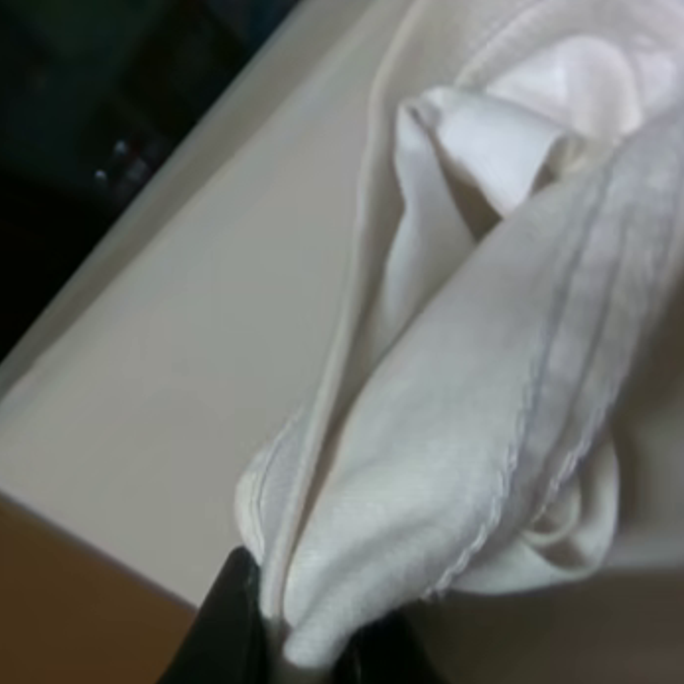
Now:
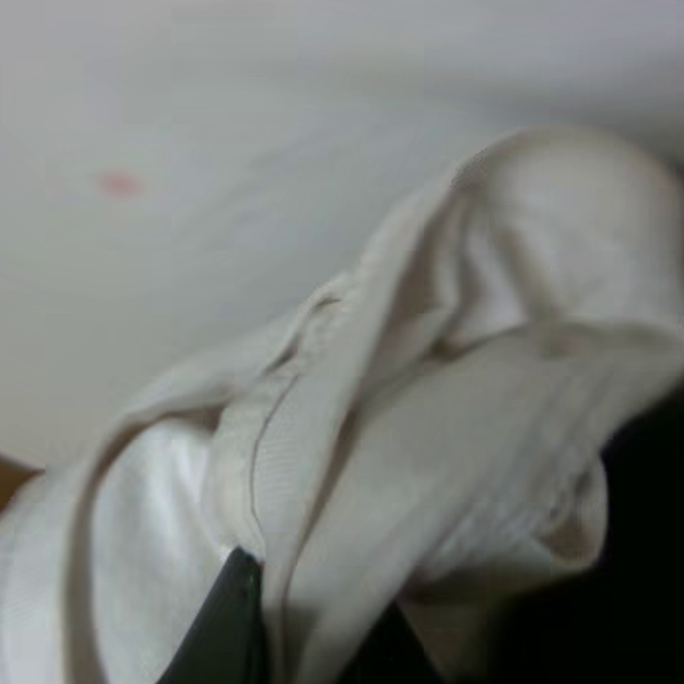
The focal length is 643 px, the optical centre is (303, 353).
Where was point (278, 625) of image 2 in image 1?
on the gripper
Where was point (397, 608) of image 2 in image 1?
on the gripper
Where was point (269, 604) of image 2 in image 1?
on the gripper
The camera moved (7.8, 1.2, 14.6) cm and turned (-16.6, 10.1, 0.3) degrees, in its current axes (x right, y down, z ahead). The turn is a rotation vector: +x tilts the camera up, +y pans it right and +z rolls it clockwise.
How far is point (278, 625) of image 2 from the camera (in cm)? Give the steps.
In image 1: it moves with the camera, so can't triangulate
Depth by eye ~ 7.8 cm
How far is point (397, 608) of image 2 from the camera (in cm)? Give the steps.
In image 1: it moves with the camera, so can't triangulate
Depth by eye ~ 7.2 cm
